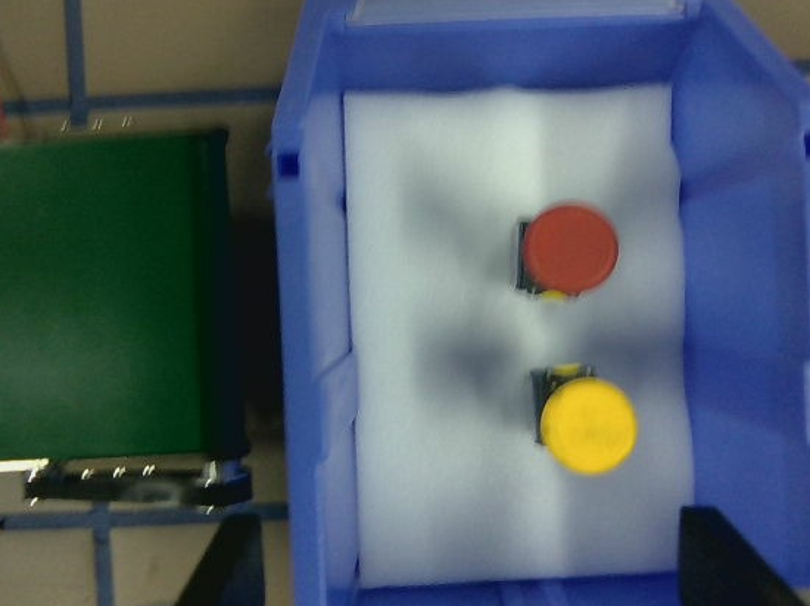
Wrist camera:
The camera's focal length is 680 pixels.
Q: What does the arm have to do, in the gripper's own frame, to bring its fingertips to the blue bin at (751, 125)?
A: right: 5.0 in, up: 4.2 in, forward: 5.3 in
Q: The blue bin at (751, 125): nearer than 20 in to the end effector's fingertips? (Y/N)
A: Y
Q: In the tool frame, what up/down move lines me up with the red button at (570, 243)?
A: up: 2.3 in
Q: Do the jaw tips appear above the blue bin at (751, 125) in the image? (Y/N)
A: N
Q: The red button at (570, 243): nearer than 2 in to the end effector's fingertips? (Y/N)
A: N
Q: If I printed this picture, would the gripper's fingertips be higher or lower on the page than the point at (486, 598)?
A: higher
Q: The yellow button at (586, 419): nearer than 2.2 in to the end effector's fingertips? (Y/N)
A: N
